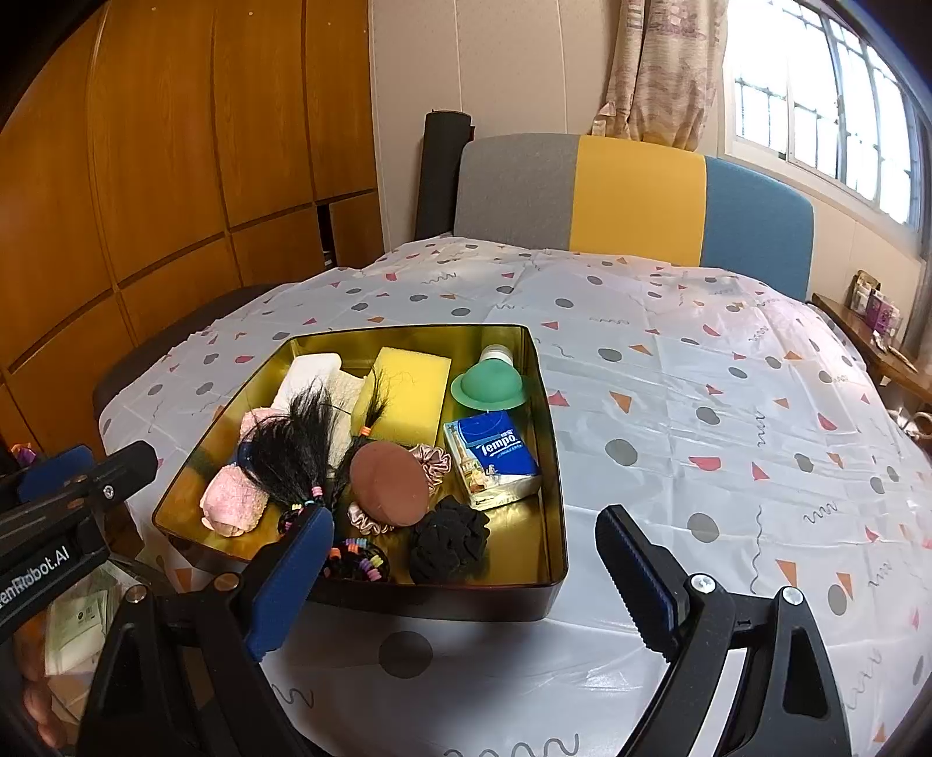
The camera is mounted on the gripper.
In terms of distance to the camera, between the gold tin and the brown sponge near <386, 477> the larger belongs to the brown sponge.
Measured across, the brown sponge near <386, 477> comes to 4.5 cm.
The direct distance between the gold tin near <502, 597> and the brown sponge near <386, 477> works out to 9.6 cm.
